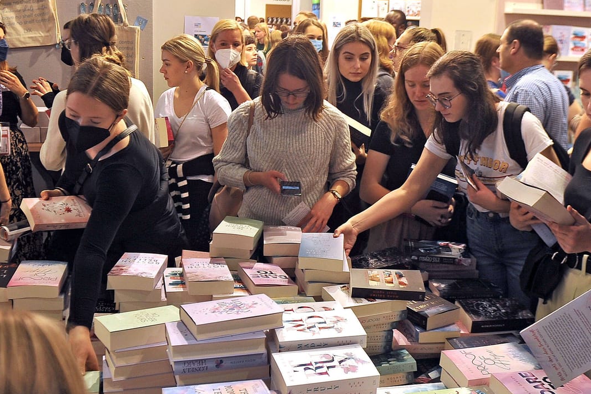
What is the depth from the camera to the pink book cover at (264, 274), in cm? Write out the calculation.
Opposite edges: (242, 265), (294, 283)
Real span across the view ≈ 19.2 cm
Span in the image = √((294 - 242)² + (283 - 265)²) = 55 px
Focal length ≈ 680 px
Distance from the camera = focal length · real span / span in the image = 680 · 19.2 / 55 = 237.4 cm
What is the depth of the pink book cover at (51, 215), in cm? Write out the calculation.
Opposite edges: (23, 213), (91, 208)
Real span across the view ≈ 25.1 cm
Span in the image = √((91 - 23)² + (213 - 208)²) = 68 px
Distance from the camera = focal length · real span / span in the image = 680 · 25.1 / 68 = 251.0 cm
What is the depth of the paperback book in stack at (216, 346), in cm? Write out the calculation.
Opposite edges: (167, 342), (265, 334)
Real span across the view ≈ 26.5 cm
Span in the image = √((265 - 167)² + (342 - 334)²) = 98 px
Distance from the camera = focal length · real span / span in the image = 680 · 26.5 / 98 = 183.9 cm
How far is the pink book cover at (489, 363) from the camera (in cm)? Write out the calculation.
Opposite edges: (442, 370), (535, 359)
Real span across the view ≈ 27.4 cm
Span in the image = √((535 - 442)² + (370 - 359)²) = 94 px
Distance from the camera = focal length · real span / span in the image = 680 · 27.4 / 94 = 198.2 cm
